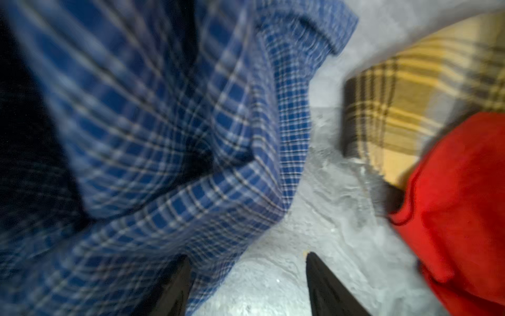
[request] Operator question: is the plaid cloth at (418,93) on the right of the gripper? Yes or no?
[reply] yes
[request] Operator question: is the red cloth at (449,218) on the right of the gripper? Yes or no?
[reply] yes
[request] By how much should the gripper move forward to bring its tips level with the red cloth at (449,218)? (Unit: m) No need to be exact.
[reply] The red cloth at (449,218) is 0.03 m ahead.
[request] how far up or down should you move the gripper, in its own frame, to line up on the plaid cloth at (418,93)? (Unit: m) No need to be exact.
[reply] Move 0.07 m up.
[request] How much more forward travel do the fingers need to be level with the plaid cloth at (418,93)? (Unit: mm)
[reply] Around 88 mm to go.
